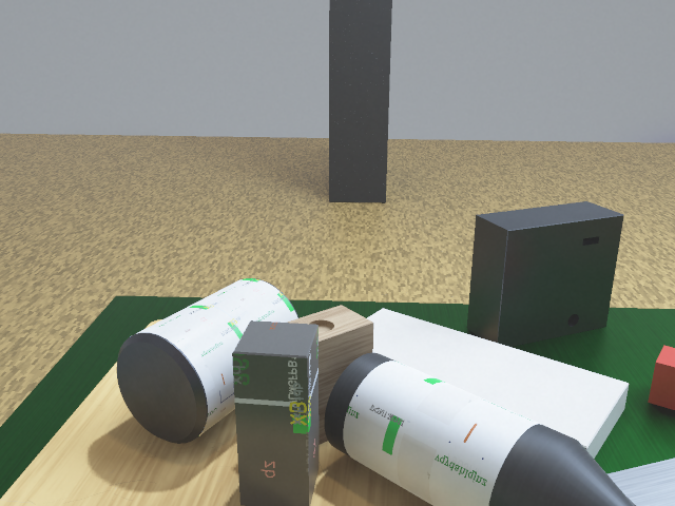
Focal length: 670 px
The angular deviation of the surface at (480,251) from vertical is 0°.
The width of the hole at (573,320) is 0.011 meters.
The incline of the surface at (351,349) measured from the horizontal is 90°.
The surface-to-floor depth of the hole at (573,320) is 0.005 meters.
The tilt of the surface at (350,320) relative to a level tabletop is 0°.
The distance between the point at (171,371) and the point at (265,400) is 0.079 meters.
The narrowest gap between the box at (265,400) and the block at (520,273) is 0.203 meters.
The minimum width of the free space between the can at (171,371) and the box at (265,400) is 0.026 meters.
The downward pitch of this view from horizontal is 20°.
